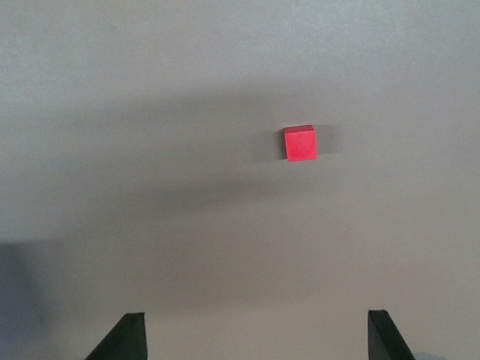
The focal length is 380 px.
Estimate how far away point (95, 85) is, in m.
0.448
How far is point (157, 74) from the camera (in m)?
0.446
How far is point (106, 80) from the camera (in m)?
0.447
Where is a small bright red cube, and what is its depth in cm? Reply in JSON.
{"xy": [300, 140], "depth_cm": 44.1}
